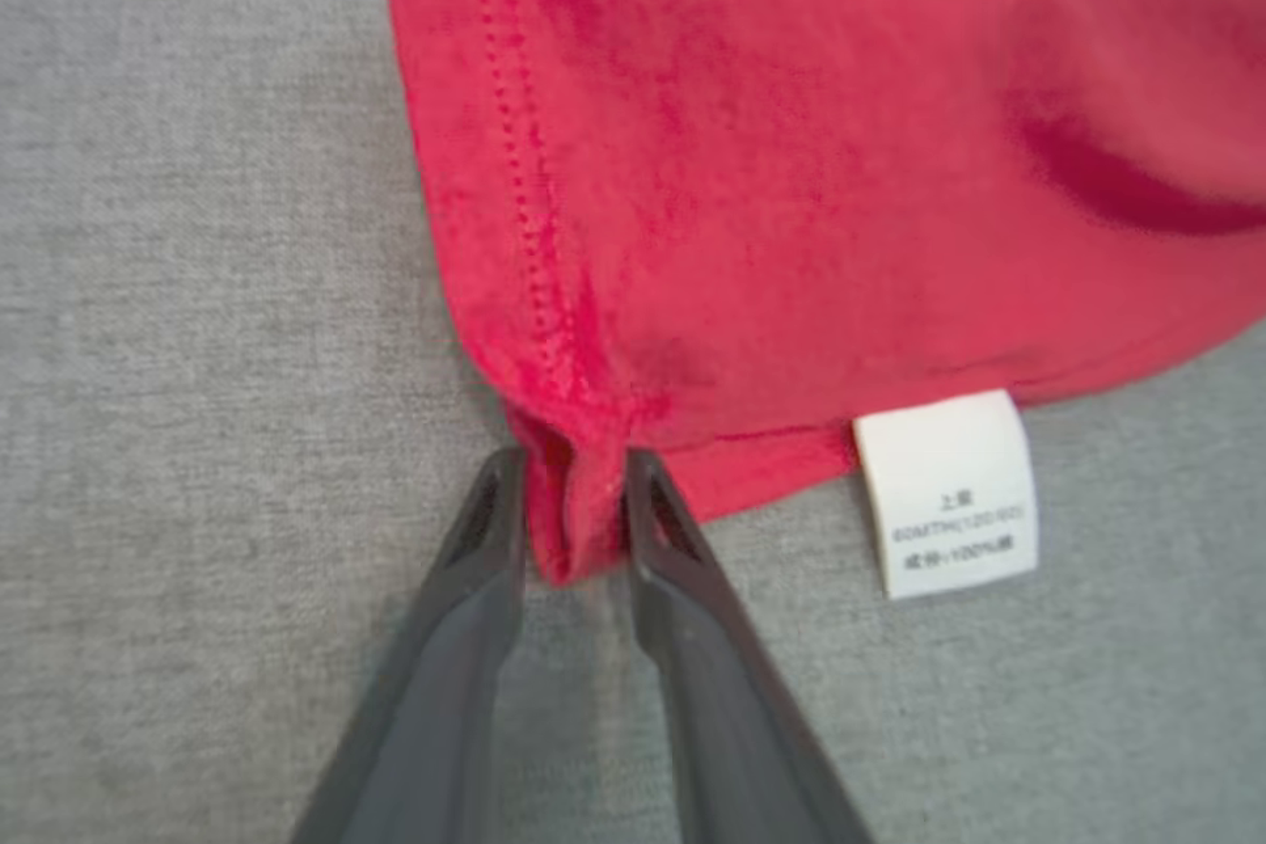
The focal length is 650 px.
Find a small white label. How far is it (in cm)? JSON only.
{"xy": [950, 496], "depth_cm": 10.3}
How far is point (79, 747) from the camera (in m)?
0.078
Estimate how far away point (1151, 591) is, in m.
0.115
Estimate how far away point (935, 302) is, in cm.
10.5
